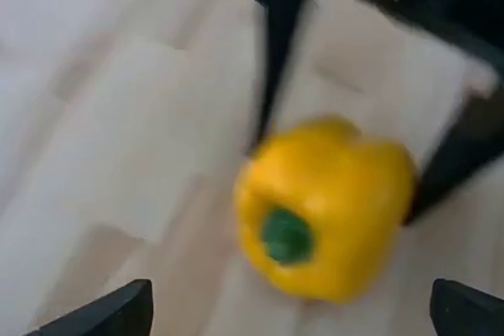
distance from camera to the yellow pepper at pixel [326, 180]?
Approx. 0.179 metres
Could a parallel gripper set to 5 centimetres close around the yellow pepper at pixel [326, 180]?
No
